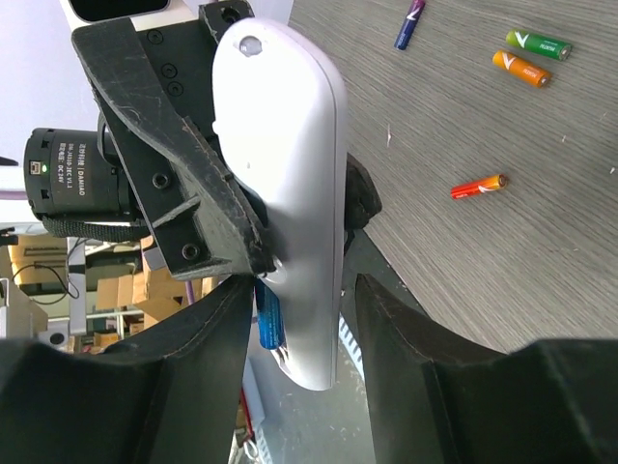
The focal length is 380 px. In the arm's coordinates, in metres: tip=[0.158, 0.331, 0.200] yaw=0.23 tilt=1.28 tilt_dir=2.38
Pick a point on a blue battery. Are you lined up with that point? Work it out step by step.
Blue battery: pixel (266, 302)
Going straight down, the gripper lands at: (559, 269)
Gap right in the picture ≈ 0.019 m, ignoring height (the point only appears left of the landing spot because of the viewpoint)
Gap up in the picture ≈ -0.007 m
Picture right, in the arm's axes = (cos(yaw), sin(yaw)) = (cos(0.23), sin(0.23)) = (0.974, 0.228)
Picture up, in the arm's axes = (-sin(yaw), cos(yaw)) = (-0.228, 0.974)
Move = gap right × picture right + gap up × picture up = 0.019 × (0.974, 0.228) + (-0.007) × (-0.228, 0.974) = (0.020, -0.002) m
Goal = tip + move = (0.158, 0.331) + (0.020, -0.002) = (0.178, 0.329) m
Distance to move = √(0.020² + (-0.002)²) = 0.02010 m
Lined up (within 0.02 m)? 0.02010 ≥ 0.02, so no
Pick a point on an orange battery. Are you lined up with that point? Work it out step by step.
Orange battery: pixel (505, 60)
Going straight down, the gripper lands at: (559, 269)
Gap right in the picture ≈ -0.021 m
Gap up in the picture ≈ 0.142 m
Picture right, in the arm's axes = (cos(yaw), sin(yaw)) = (cos(0.23), sin(0.23)) = (0.974, 0.228)
Picture up, in the arm's axes = (-sin(yaw), cos(yaw)) = (-0.228, 0.974)
Move = gap right × picture right + gap up × picture up = -0.021 × (0.974, 0.228) + 0.142 × (-0.228, 0.974) = (-0.053, 0.134) m
Goal = tip + move = (0.158, 0.331) + (-0.053, 0.134) = (0.105, 0.465) m
Distance to move = √((-0.053)² + 0.134²) = 0.144 m
Lined up (within 0.02 m)? 0.144 ≥ 0.02, so no
